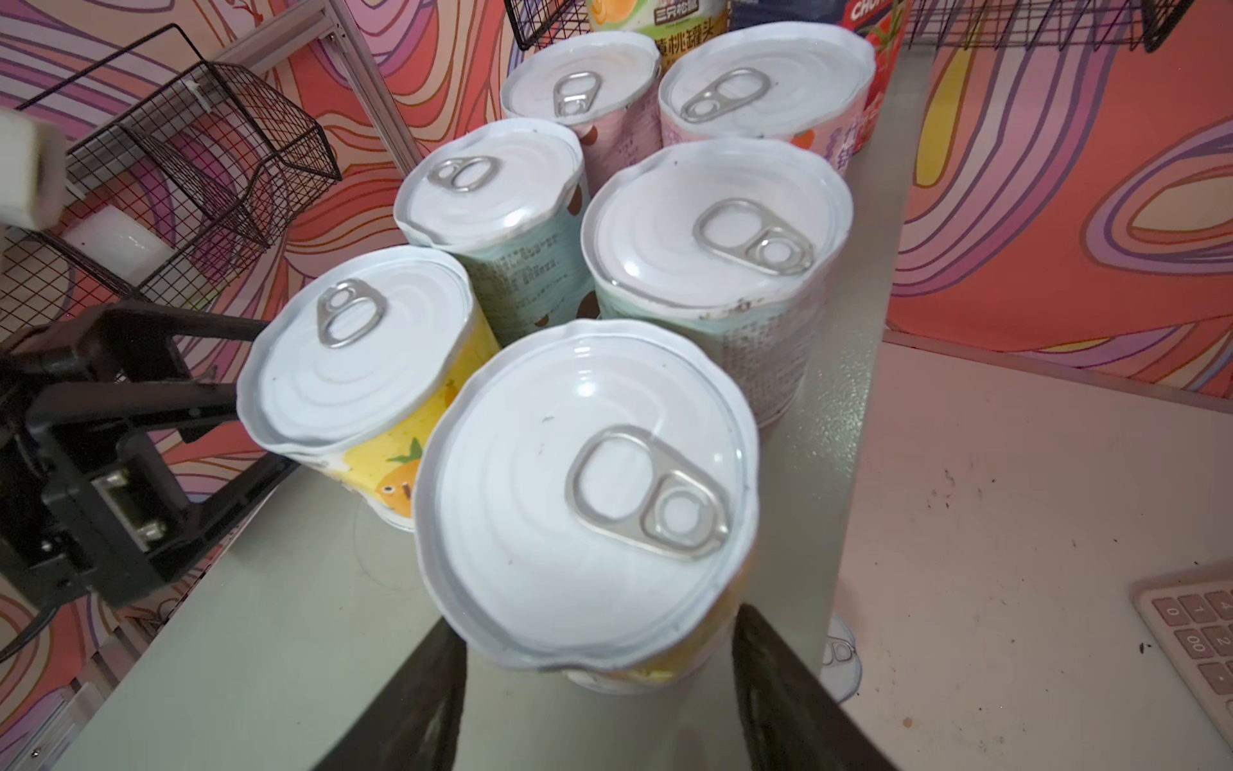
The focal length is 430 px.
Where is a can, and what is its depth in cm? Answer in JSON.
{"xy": [361, 362], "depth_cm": 12.7}
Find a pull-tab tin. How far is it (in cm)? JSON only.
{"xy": [682, 483], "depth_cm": 8.1}
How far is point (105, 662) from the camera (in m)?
0.560
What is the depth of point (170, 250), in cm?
41.0
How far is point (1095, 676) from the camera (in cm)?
35.3
